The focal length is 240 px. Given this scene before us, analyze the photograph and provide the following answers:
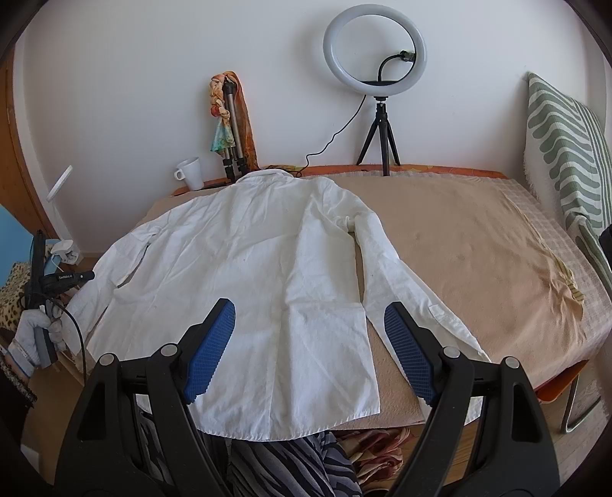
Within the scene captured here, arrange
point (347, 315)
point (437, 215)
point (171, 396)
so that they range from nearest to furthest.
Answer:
point (171, 396)
point (347, 315)
point (437, 215)

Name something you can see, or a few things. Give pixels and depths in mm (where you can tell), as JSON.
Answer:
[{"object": "white shirt", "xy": [253, 268], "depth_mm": 370}, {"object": "white mug", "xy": [190, 174], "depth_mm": 656}, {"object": "green-and-white patterned cushion", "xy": [566, 153]}, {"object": "tan blanket", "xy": [467, 260], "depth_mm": 328}, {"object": "coloured scarf", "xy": [228, 126], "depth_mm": 572}, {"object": "ring light", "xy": [375, 50]}]

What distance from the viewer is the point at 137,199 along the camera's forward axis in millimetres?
815

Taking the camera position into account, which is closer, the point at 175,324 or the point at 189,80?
the point at 175,324

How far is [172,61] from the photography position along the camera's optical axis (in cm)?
47.3

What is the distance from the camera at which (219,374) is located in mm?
241

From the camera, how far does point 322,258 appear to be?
1.196 ft

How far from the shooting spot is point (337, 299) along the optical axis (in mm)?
311

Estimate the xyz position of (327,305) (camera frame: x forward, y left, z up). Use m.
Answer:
(0.298, -0.026, -0.085)

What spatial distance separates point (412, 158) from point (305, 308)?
589 millimetres

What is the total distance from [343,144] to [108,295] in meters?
0.71

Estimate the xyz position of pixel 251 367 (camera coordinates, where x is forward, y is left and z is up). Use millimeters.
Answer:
(248, 67, -152)

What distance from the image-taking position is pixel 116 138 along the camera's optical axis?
0.63 metres

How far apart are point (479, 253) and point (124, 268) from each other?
0.69 metres

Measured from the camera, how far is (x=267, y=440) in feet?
0.61

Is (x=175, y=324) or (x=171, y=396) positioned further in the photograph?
(x=175, y=324)

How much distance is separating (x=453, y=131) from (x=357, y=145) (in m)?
0.32

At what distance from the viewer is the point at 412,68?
0.42 metres
